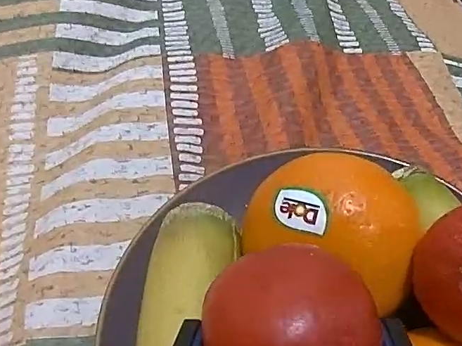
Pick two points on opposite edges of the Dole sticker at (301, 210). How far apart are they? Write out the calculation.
True size ≈ 1.8 cm
Edges: (274, 204), (327, 216)
Size in pixels = √((327 − 274)² + (216 − 204)²) = 54 px
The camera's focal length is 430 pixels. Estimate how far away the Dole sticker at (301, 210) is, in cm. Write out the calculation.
Depth = focal length × true size / size in pixels = 430 × 1.8 / 54 = 14.3 cm
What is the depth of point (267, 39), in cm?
28.4
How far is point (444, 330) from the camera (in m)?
0.13
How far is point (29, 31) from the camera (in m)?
0.23
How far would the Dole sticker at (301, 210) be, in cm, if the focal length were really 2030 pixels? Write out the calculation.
Depth = focal length × true size / size in pixels = 2030 × 1.8 / 54 = 67.7 cm
